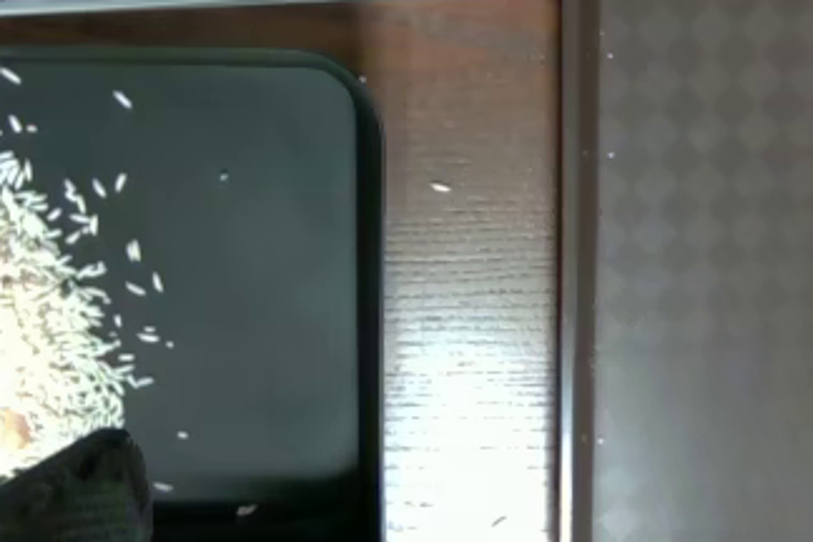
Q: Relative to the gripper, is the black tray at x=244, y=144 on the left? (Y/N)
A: Y
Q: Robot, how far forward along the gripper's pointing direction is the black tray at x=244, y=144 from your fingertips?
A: Roughly 16.8 centimetres
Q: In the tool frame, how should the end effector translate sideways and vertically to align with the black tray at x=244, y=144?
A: 7.9 centimetres left; 3.2 centimetres down
